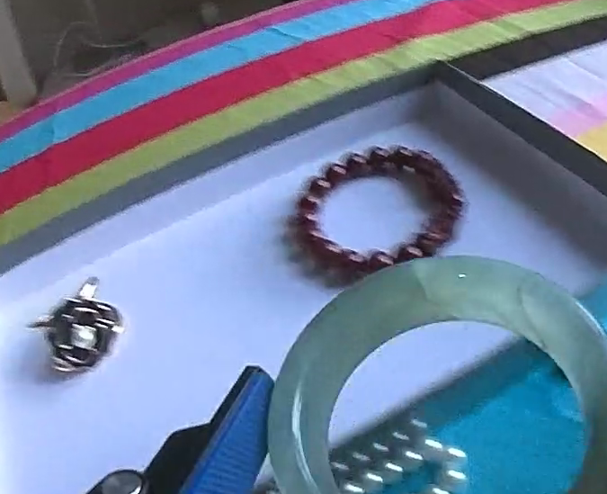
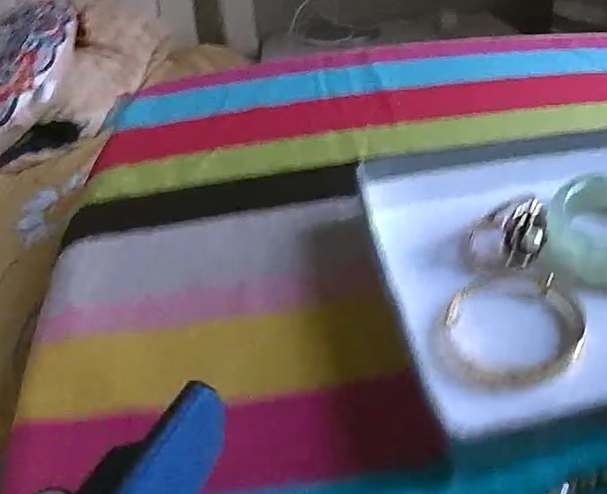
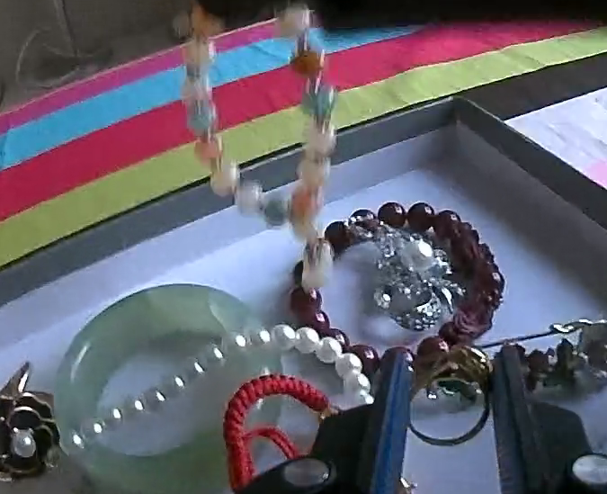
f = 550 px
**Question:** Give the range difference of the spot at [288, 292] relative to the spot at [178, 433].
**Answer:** 5.7 centimetres more distance.

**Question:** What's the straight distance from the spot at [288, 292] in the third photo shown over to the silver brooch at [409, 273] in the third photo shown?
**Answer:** 4.7 centimetres or so.

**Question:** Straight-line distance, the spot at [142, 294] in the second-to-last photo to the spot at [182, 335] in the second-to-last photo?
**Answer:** Somewhere around 4.2 centimetres.

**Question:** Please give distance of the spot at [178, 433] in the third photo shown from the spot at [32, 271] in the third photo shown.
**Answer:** 10.0 centimetres or so.

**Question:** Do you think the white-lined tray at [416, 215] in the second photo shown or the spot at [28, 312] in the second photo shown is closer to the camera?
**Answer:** Closer: the white-lined tray at [416, 215] in the second photo shown

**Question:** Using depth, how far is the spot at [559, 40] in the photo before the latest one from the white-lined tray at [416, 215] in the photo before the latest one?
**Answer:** Around 36.6 centimetres, point to point.

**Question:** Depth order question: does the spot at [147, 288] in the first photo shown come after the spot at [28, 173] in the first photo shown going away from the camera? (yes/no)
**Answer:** No

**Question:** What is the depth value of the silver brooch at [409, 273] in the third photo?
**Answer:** The silver brooch at [409, 273] in the third photo sits about 18.9 centimetres away.

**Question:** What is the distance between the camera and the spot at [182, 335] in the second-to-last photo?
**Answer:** The camera is 25.6 centimetres from the spot at [182, 335] in the second-to-last photo.

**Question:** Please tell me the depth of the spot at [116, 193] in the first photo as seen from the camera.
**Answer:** About 26.6 centimetres.

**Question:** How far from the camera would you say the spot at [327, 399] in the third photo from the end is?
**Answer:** About 12.2 centimetres.

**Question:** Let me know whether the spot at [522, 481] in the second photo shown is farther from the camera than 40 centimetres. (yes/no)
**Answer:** No

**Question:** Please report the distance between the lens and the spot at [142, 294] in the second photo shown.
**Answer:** The depth is 28.3 centimetres.

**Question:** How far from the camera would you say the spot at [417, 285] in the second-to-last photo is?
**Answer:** Somewhere near 25.3 centimetres.

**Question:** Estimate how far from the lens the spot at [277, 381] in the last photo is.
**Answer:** The camera is 15.4 centimetres from the spot at [277, 381] in the last photo.

